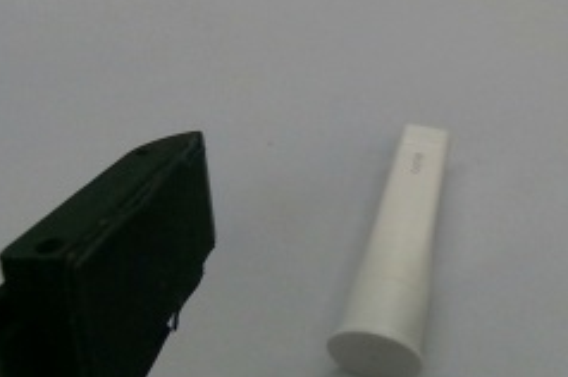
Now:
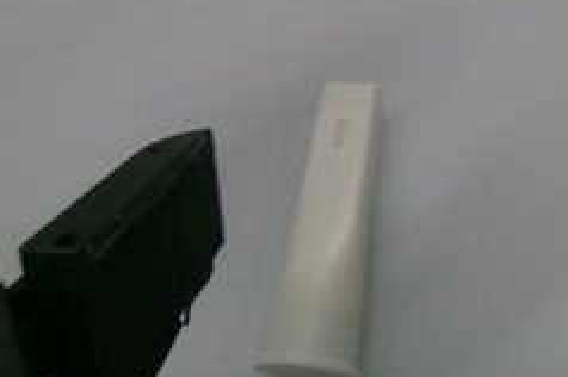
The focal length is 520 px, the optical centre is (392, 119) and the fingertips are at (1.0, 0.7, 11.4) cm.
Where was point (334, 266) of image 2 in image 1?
[407, 262]
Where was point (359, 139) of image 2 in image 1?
[433, 168]
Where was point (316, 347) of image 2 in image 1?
[388, 322]
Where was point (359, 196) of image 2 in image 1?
[431, 213]
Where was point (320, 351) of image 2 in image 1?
[392, 327]
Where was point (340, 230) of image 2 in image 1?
[415, 234]
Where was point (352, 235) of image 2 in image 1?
[425, 240]
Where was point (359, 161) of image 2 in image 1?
[433, 186]
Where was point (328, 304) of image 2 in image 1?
[399, 289]
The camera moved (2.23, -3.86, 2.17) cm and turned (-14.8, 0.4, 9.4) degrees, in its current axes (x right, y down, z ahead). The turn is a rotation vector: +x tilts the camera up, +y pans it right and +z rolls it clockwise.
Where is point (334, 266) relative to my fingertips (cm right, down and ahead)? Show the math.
Match in image 1: (407, 262)
Lens distortion: small
With the camera's turn undone = (407, 262) rotated by (14.8, -0.4, -9.4) degrees = (414, 121)
Shift in y = 121 - 266 = -145 px
Pixels from centre = 121 - 119 = 2 px
Depth = (focal length * move down - pixels from centre * move ahead) / shift = (520 * (-3.86) - 2 * 2.17) / (-145) = (-2007.2 - 4.34) / (-145) = -2011.54 / (-145) = 13.9 cm
Right of the camera = (x - centre x) * depth / focal length = (334 - 392) * 13.9 / 520 = -1.6 cm
Down from the camera = (y - centre y) * depth / focal length = (266 - 119) * 13.9 / 520 = 3.9 cm
From the fingertips = (right, down, depth) - fingertips = (-1.6, 3.9, 13.9) - (1.0, 0.7, 11.4) = (-2.6, 3.2, 2.5) cm
Between the fingers? no
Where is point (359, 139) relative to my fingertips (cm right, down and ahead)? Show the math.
Match in image 1: (433, 168)
Lens distortion: small
With the camera's turn undone = (433, 168) rotated by (14.8, -0.4, -9.4) degrees = (426, 26)
Shift in y = 26 - 139 = -113 px
Pixels from centre = 26 - 119 = -93 px
Depth = (focal length * move down - pixels from centre * move ahead) / shift = (520 * (-3.86) - (-93) * 2.17) / (-113) = (-2007.2 - (-201.81)) / (-113) = -1805.39 / (-113) = 16.0 cm
Right of the camera = (x - centre x) * depth / focal length = (359 - 392) * 16.0 / 520 = -1.0 cm
Down from the camera = (y - centre y) * depth / focal length = (139 - 119) * 16.0 / 520 = 0.6 cm
From the fingertips = (right, down, depth) - fingertips = (-1.0, 0.6, 16.0) - (1.0, 0.7, 11.4) = (-2.0, -0.1, 4.6) cm
Between the fingers? no
